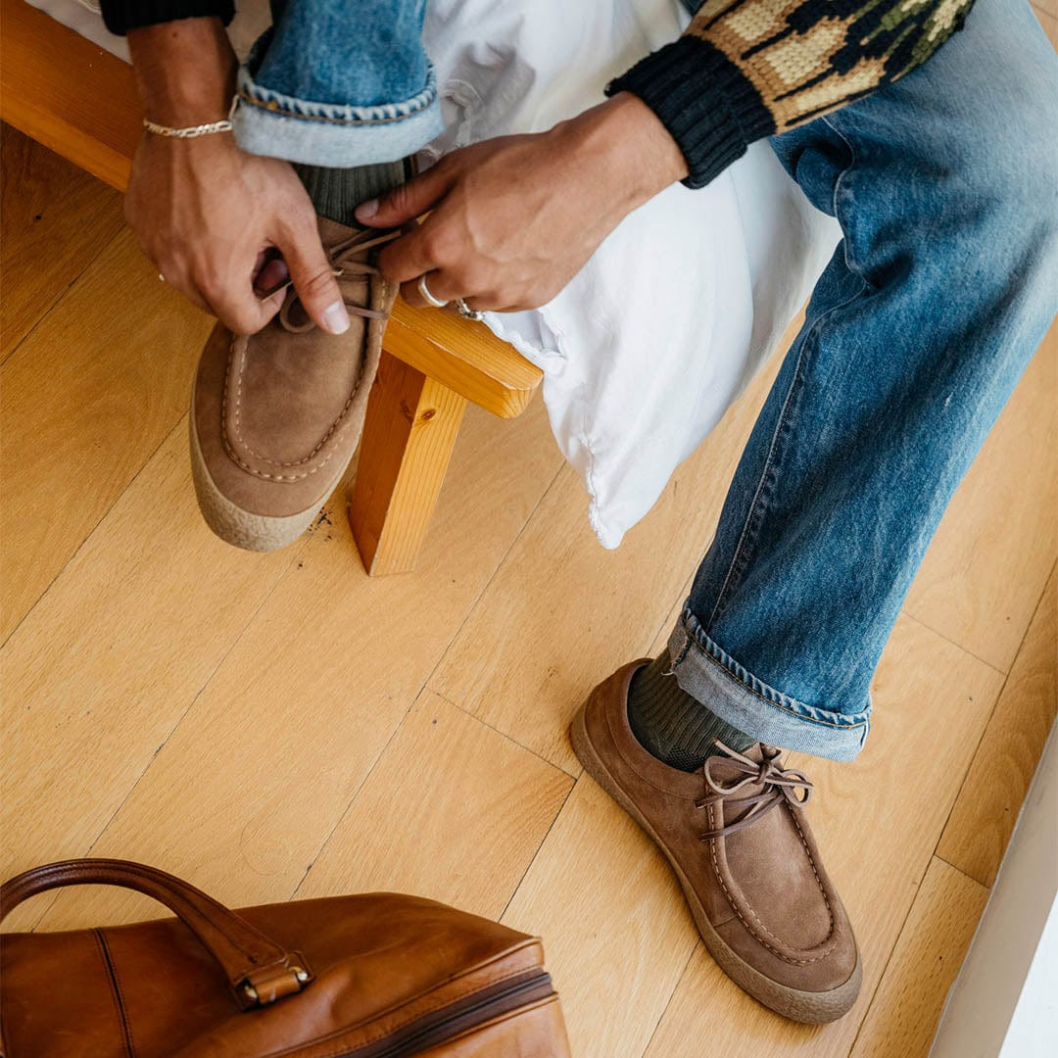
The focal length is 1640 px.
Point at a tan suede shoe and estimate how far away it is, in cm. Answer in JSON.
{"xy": [732, 857], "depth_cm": 111.5}
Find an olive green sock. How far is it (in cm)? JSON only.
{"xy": [676, 719], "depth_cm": 110.7}
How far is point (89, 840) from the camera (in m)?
1.059
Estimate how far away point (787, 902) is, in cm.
111.8
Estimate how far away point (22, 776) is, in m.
1.066
